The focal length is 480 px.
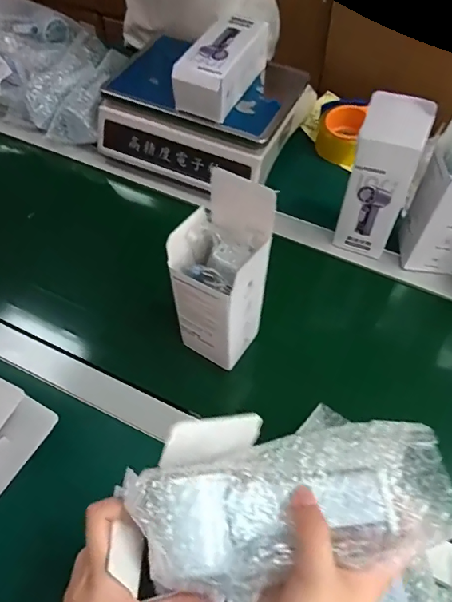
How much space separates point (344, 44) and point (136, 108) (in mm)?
406

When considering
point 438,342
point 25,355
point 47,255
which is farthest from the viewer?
point 25,355

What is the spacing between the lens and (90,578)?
0.298 meters

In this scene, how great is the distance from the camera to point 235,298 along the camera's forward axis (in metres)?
0.478

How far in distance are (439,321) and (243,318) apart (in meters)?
0.395

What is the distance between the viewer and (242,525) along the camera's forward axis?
29.2cm

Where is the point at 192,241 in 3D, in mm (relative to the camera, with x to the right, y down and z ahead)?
(-35, -62, 496)

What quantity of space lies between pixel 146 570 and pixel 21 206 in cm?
78.4

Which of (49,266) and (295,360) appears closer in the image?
(295,360)

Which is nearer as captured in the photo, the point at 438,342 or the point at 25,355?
the point at 438,342

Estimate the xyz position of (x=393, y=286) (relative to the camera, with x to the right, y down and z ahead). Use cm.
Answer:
(26.8, -2.4, 76.4)

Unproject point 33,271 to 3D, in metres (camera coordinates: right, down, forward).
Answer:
(-0.393, -0.059, 0.970)

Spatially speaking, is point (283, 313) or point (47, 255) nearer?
point (283, 313)

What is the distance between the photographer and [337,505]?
0.294 m

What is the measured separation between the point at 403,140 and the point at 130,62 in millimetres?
469

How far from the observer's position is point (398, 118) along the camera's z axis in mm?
514

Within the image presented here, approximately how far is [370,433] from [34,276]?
33.02 inches

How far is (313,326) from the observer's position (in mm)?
801

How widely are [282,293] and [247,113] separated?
28.2 centimetres

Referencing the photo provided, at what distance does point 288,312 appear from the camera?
793 mm

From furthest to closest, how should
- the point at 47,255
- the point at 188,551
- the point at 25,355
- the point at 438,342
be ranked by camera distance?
the point at 25,355
the point at 47,255
the point at 438,342
the point at 188,551

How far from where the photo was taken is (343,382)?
819 mm

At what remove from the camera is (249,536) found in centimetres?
28.9
